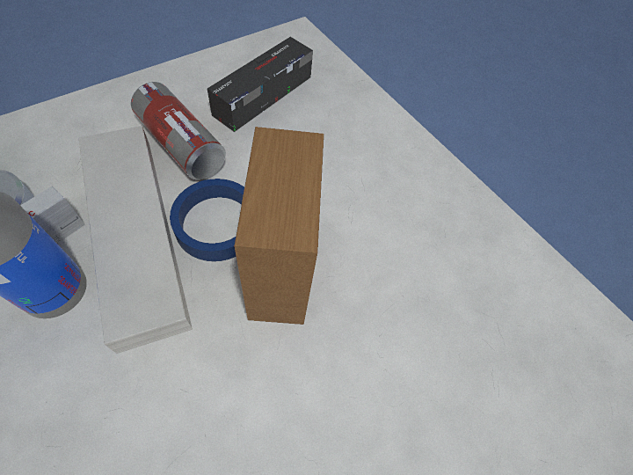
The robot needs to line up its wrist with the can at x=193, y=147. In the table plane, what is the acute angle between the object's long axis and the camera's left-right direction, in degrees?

49°.

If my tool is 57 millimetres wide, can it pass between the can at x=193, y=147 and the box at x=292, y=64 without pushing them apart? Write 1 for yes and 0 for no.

0

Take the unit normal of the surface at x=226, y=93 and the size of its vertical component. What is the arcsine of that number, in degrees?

90°.

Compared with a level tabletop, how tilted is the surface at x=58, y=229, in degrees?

90°.

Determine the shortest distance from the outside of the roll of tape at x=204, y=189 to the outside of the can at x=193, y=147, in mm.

13 millimetres.

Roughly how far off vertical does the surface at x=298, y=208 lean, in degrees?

90°.

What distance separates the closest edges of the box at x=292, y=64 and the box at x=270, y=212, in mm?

151 millimetres.

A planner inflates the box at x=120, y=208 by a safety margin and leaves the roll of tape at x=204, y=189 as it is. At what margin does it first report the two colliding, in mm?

5 millimetres.

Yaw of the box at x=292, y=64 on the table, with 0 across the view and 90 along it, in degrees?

50°.

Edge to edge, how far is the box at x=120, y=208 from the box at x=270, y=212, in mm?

54 millimetres.

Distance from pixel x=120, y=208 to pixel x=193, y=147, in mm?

102 millimetres.

